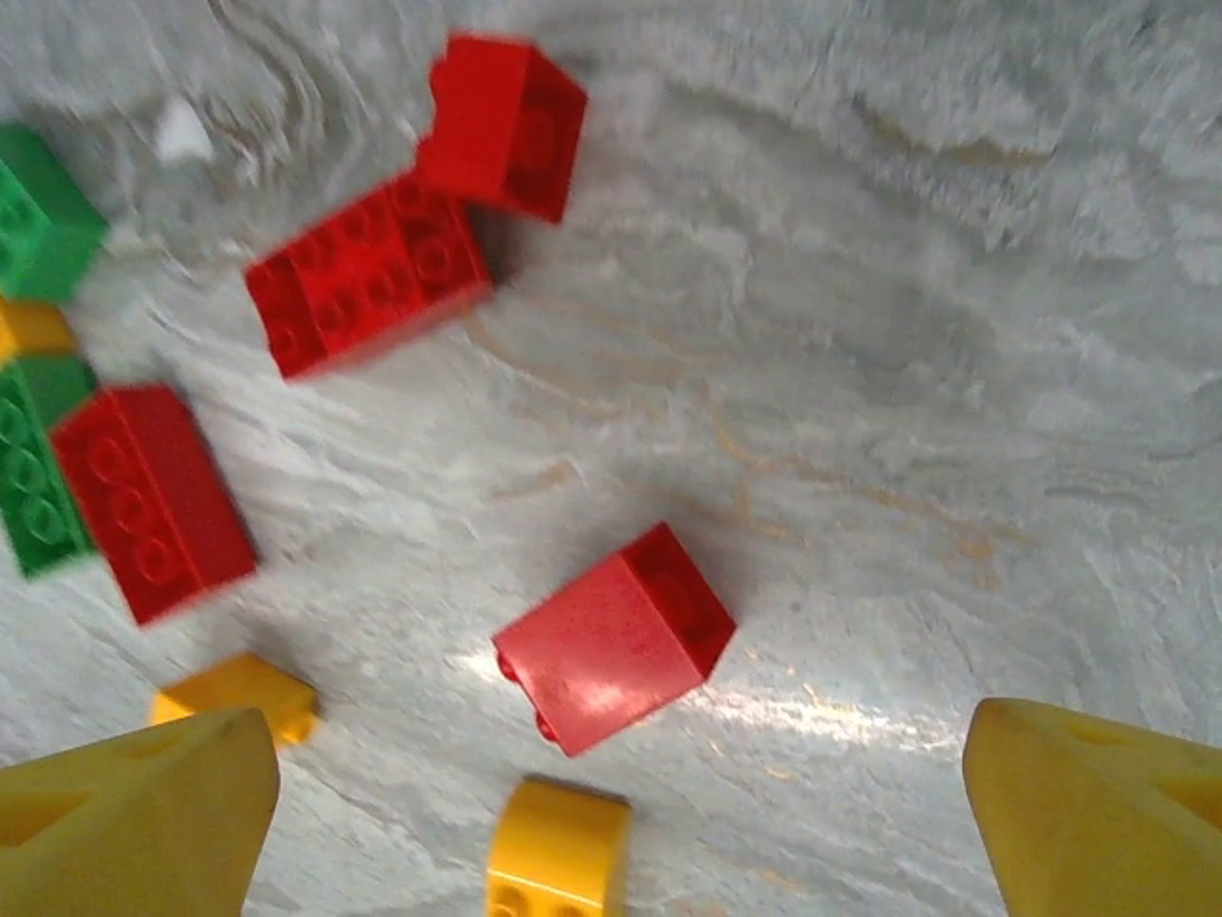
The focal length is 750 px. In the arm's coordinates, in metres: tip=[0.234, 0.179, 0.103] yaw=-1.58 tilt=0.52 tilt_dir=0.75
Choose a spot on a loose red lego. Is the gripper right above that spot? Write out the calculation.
Loose red lego: pixel (615, 640)
Going straight down, the gripper lands at: (756, 584)
Offset right in the picture ≈ -0.023 m
Offset up in the picture ≈ -0.006 m
Picture right, in the arm's axes = (cos(yaw), sin(yaw)) = (cos(-1.58), sin(-1.58)) = (-0.009, -1.000)
Picture up, in the arm's axes = (-sin(yaw), cos(yaw)) = (1.000, -0.009)
Move = offset right * picture right + offset up * picture up = -0.023 * (-0.009, -1.000) + (-0.006) * (1.000, -0.009) = (-0.006, 0.023) m
Target = tip + move = (0.234, 0.179) + (-0.006, 0.023) = (0.228, 0.202) m
Length of the move = sqrt((-0.006)^2 + 0.023^2) = 0.024 m
Lined up (within 0.02 m)? 0.024 >= 0.02, so no
